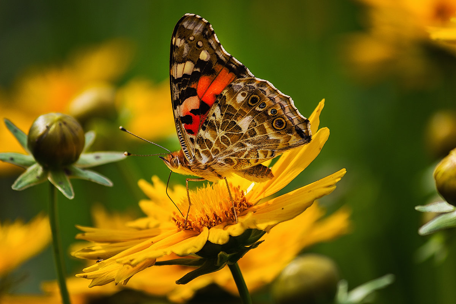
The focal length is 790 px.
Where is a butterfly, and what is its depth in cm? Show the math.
Pixel: (225, 112)
Edges: (176, 24), (264, 179)
Apparent size = sqrt((264 - 176)**2 + (179 - 24)**2) = 178 px
Physical size ~ 3.1 cm
Depth = focal length * physical size / apparent size = 790 * 3.1 / 178 = 13.8 cm
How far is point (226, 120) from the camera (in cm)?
13.8
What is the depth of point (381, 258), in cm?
18.1
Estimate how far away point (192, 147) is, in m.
0.140
